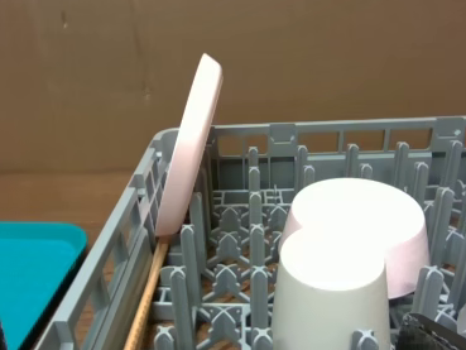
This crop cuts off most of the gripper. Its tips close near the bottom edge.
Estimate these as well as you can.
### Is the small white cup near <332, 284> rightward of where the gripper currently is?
yes

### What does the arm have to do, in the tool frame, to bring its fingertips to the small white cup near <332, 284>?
0.070 meters right, then 0.067 meters down, then 0.103 meters forward

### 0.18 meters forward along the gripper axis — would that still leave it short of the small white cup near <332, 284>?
no

